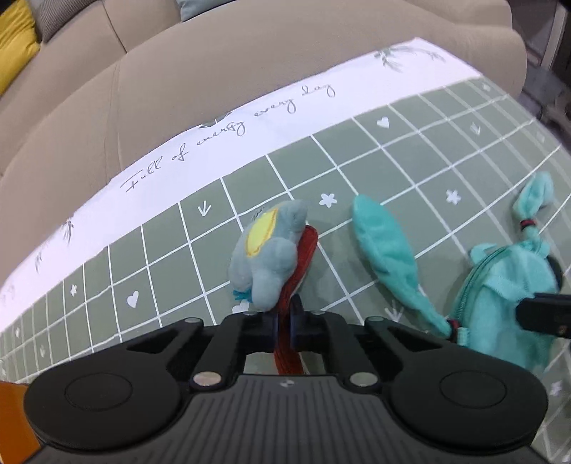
Which of these two is further from the camera: the point near (266, 253), the point at (110, 201)? Answer in JSON. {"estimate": "point at (110, 201)"}
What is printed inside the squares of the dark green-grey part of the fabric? Small white shapes such as hearts are printed inside the squares.
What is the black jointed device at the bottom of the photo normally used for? Gripping
Estimate how far from the lens the point near (303, 260) is. Use millimetres. Answer in JSON. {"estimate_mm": 147}
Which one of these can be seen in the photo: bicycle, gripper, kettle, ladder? Gripper
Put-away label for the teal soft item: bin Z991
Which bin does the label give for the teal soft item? The label gives bin Z991 for the teal soft item.
